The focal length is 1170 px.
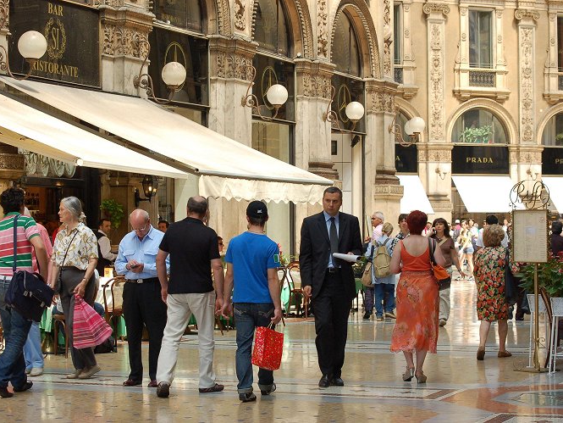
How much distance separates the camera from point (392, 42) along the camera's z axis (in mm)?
28910

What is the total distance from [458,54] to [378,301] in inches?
977

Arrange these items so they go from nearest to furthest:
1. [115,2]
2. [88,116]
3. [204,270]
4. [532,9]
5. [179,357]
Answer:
[204,270] → [179,357] → [88,116] → [115,2] → [532,9]

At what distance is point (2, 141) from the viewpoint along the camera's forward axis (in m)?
13.8

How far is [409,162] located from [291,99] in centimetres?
1750

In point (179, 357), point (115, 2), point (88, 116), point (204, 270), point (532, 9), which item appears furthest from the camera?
point (532, 9)

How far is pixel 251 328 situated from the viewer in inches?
389

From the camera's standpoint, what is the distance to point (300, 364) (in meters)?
12.4

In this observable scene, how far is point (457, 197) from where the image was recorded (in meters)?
42.5

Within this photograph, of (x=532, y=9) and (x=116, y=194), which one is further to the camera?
(x=532, y=9)

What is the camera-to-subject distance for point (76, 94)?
16.9 m

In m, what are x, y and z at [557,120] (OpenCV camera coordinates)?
(10.29, -3.38, 43.71)

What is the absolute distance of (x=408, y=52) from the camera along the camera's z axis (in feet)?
134

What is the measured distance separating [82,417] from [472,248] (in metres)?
26.9

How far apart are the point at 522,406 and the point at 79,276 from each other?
4.33 m

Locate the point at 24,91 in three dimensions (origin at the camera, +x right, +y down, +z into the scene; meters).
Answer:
(-3.37, -1.58, 15.43)

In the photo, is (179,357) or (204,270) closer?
(204,270)

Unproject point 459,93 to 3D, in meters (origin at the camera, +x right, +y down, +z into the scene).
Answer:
(6.34, -4.20, 41.82)

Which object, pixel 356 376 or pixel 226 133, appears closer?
pixel 356 376

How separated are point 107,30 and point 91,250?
762cm

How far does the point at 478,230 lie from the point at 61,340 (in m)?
21.5

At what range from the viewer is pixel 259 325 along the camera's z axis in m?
9.92

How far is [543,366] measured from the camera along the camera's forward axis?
11912mm
